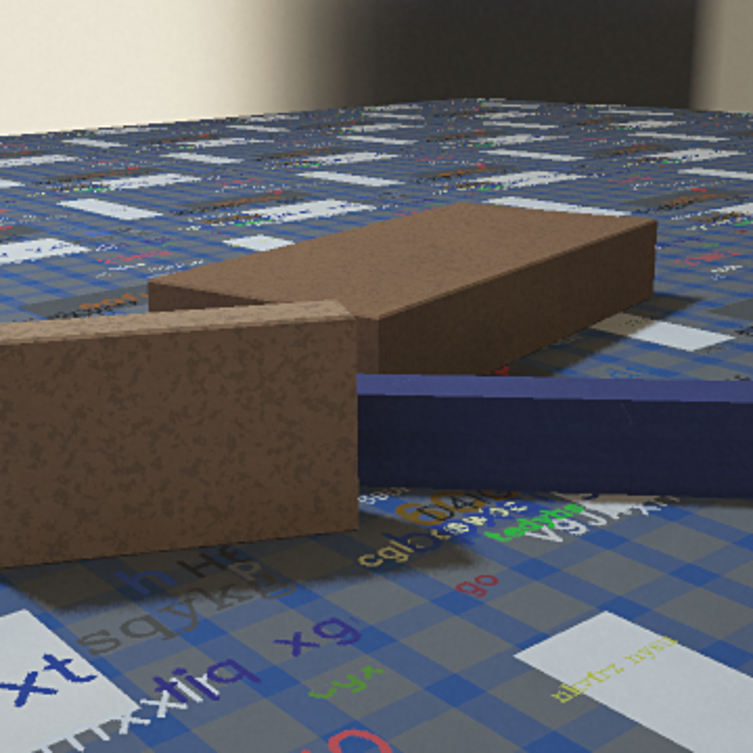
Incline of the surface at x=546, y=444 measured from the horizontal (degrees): 90°
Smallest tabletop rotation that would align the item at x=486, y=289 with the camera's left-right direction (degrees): 54°
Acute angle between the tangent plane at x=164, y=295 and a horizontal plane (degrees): 89°
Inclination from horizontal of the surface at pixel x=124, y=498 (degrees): 90°
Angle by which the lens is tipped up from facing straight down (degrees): 73°
